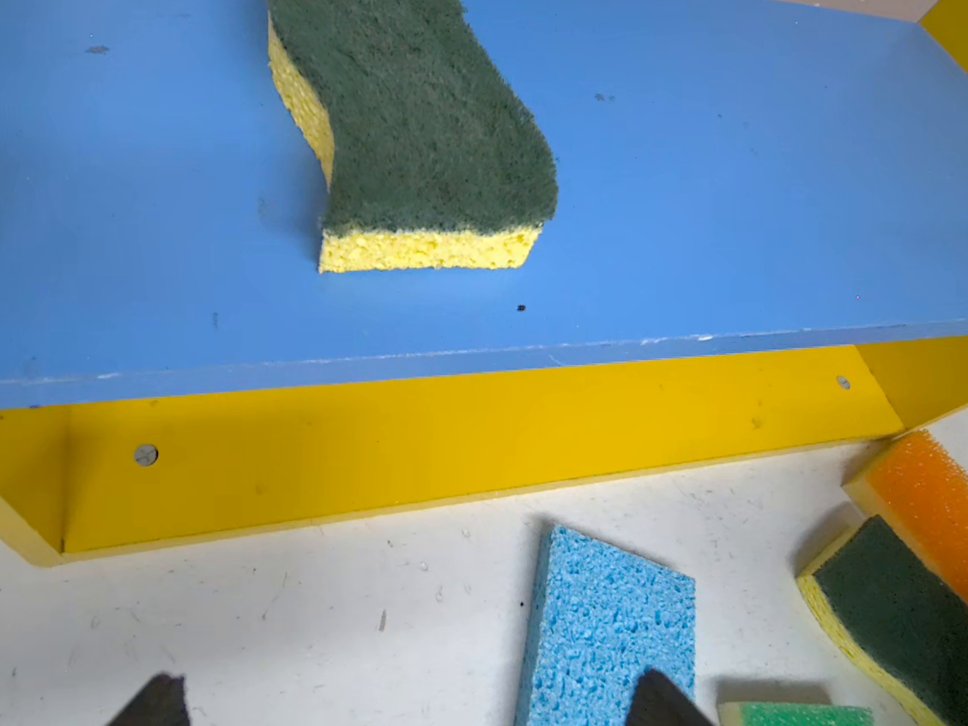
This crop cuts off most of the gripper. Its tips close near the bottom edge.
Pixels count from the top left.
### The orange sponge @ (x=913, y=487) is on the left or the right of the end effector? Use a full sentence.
To grasp the orange sponge @ (x=913, y=487), the jaws have to slide right.

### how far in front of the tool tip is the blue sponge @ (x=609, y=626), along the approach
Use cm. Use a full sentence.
The axial distance from the jaws to the blue sponge @ (x=609, y=626) is 12.4 cm.

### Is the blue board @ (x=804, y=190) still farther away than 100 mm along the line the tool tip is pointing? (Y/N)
Y.

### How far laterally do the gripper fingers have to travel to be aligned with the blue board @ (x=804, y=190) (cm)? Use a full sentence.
Lining my fingers up with the blue board @ (x=804, y=190) takes a sideways move of 16.7 cm right.

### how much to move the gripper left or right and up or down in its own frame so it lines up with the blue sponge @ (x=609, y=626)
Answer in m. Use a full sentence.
Aligning the claw with the blue sponge @ (x=609, y=626) in the tool frame takes 0.096 m right and 0.130 m down.

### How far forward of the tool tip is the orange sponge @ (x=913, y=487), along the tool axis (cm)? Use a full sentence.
The approach depth from the fingertips to the orange sponge @ (x=913, y=487) is about 21.2 cm.

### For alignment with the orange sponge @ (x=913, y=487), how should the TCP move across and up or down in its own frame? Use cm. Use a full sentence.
To line the gripper up with the orange sponge @ (x=913, y=487) in its own frame, it should move 30.7 cm right and 12.8 cm down.

